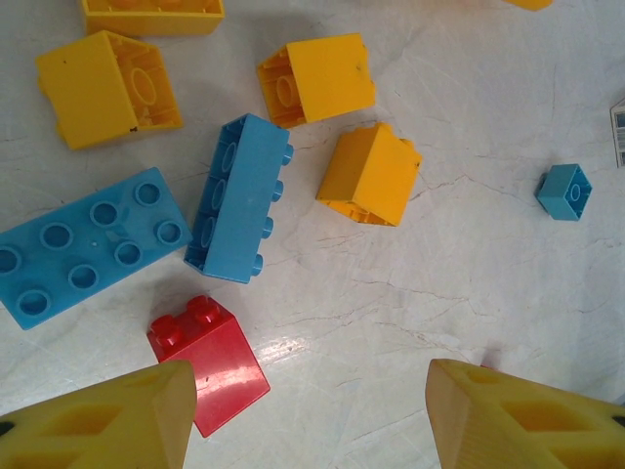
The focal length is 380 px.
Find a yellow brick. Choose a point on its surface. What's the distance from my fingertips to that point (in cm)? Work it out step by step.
Where the fingertips would meet: at (310, 380), depth ~ 9.3 cm
Yellow brick: at (104, 82), depth ~ 12.3 cm
Ahead = object depth - fingertip depth = 12.3 - 9.3 = 3.0 cm
Right of the fingertips ~ -6.6 cm
Down from the fingertips ~ -8.5 cm
Distance = sqrt(ahead**2 + right**2 + down**2) = sqrt(3.0**2 + (-6.6)**2 + (-8.5)**2) = 11.2 cm
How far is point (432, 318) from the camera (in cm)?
25.2
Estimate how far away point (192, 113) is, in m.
0.164
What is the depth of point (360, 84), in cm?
16.9
